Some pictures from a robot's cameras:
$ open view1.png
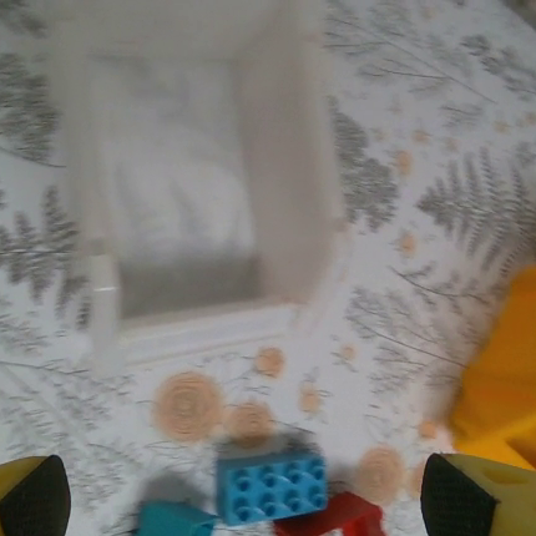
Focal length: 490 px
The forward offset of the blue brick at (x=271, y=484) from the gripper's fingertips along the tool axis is 13.1 centimetres.
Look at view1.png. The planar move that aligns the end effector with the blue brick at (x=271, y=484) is 1.7 centimetres to the right and 14.1 centimetres down.
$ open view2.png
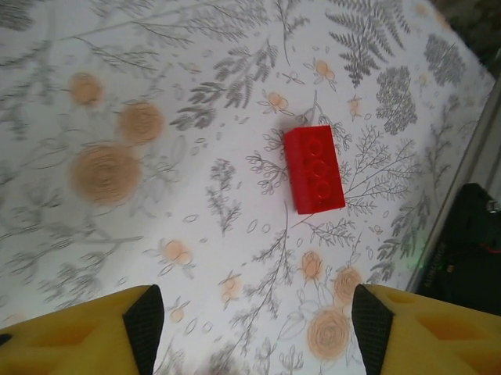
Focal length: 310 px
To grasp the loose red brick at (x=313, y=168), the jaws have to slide right.
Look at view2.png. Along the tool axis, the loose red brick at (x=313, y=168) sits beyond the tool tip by 14.0 centimetres.
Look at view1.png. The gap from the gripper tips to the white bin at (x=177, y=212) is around 20.6 centimetres.
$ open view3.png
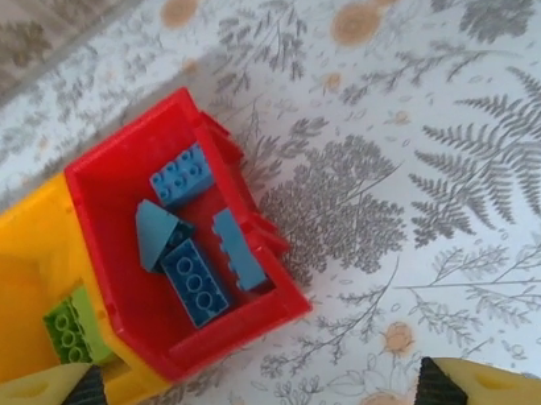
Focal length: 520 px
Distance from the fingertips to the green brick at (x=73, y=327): 38.1 centimetres.
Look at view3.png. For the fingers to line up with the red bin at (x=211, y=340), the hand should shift 2.9 centimetres to the left.
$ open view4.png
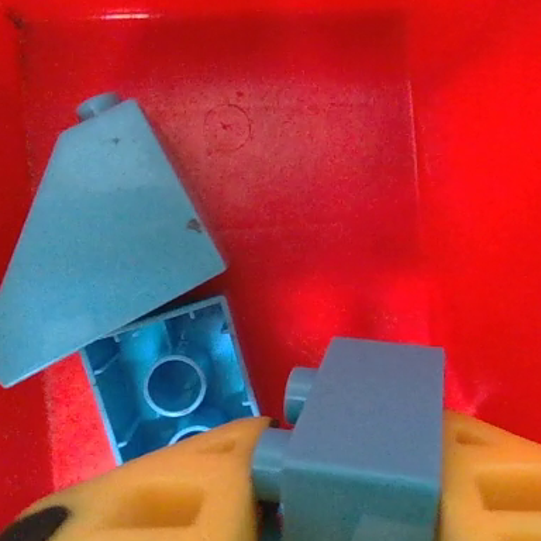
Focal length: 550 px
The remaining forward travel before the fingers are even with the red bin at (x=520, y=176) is 2.4 centimetres.
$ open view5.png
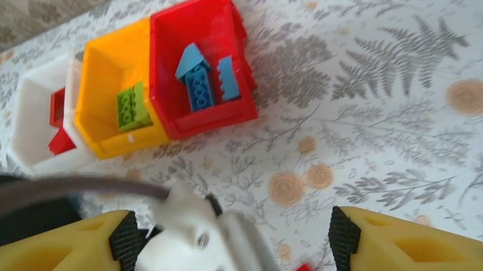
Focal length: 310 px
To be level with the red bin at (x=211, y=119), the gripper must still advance 27.3 centimetres.
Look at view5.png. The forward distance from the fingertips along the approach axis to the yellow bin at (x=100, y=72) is 38.9 centimetres.
